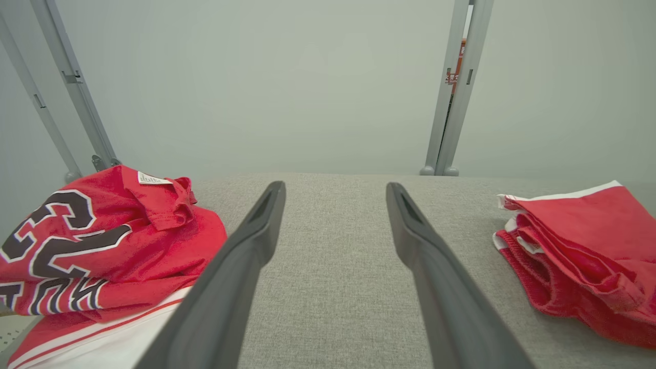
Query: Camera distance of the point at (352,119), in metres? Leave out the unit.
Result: 0.655
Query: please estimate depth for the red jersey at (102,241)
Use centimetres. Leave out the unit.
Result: 20.3
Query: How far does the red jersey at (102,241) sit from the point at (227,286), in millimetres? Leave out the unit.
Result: 218
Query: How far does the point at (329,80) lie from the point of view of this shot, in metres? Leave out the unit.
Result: 0.613
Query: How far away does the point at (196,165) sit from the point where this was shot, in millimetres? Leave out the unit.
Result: 769
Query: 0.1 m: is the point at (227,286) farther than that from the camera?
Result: no
